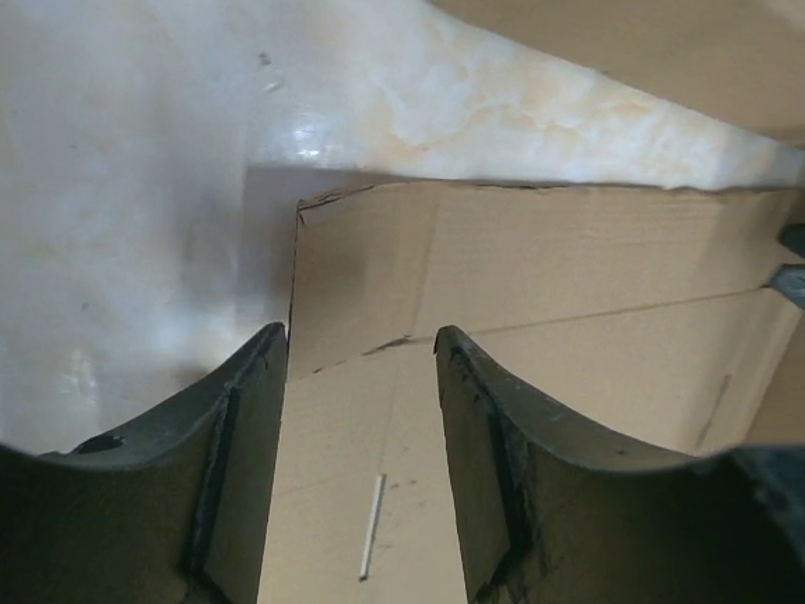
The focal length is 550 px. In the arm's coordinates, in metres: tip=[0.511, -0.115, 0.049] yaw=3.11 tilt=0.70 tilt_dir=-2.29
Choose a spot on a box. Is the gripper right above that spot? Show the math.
Box: pixel (688, 17)
Going straight down, the gripper lands at: (327, 302)
Gap right in the picture ≈ 0.080 m
Gap up in the picture ≈ 0.082 m
Picture right, in the arm's axes = (cos(yaw), sin(yaw)) = (cos(3.11), sin(3.11)) = (-1.000, 0.032)
Picture up, in the arm's axes = (-sin(yaw), cos(yaw)) = (-0.032, -1.000)
Move = gap right * picture right + gap up * picture up = 0.080 * (-1.000, 0.032) + 0.082 * (-0.032, -1.000) = (-0.083, -0.079) m
New position = tip + move = (0.511, -0.115) + (-0.083, -0.079) = (0.428, -0.194) m
Length of the move = sqrt((-0.083)^2 + (-0.079)^2) = 0.115 m
Lined up (within 0.02 m)? 0.115 >= 0.02, so no
